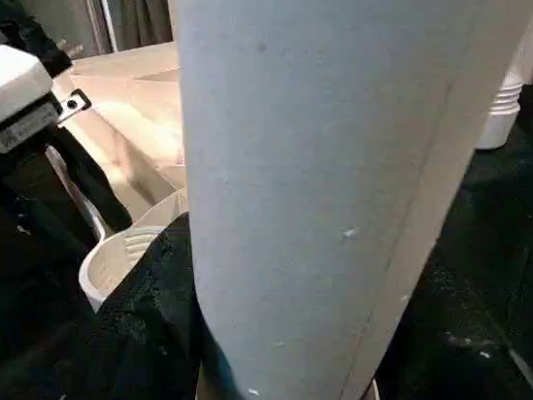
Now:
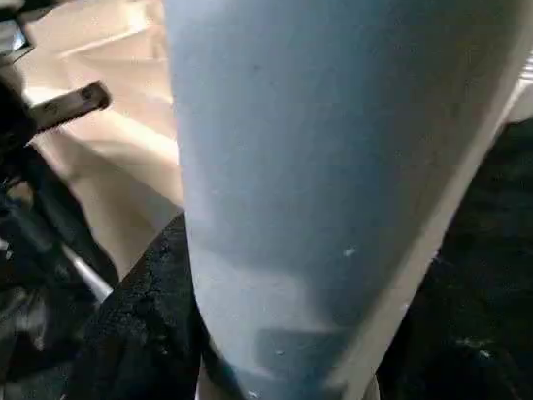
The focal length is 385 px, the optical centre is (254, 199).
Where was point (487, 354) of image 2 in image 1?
on the gripper
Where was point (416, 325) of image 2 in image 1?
on the gripper
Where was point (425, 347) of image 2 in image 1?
on the gripper
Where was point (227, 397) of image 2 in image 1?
on the gripper
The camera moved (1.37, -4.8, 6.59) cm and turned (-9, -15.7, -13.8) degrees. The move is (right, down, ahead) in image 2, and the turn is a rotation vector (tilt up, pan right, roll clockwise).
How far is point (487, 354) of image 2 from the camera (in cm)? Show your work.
Match in image 1: it moves with the camera, so can't triangulate
Depth: about 6.1 cm
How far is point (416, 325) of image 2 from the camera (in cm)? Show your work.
Match in image 1: it moves with the camera, so can't triangulate
Depth: about 6.9 cm
